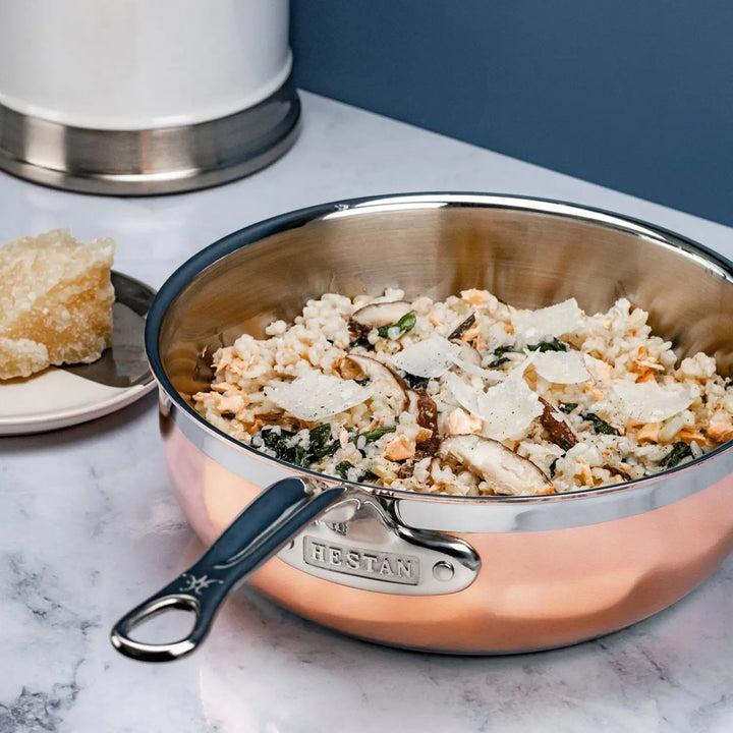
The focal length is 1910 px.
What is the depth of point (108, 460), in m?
0.957
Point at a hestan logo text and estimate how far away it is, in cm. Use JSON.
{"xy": [361, 562], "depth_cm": 75.7}
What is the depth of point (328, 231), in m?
0.989
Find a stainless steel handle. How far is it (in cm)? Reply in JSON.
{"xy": [225, 566], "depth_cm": 69.3}
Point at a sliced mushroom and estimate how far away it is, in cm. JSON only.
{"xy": [495, 464], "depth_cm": 81.8}
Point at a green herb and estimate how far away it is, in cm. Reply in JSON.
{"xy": [297, 450], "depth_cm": 86.9}
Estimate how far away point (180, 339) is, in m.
0.916
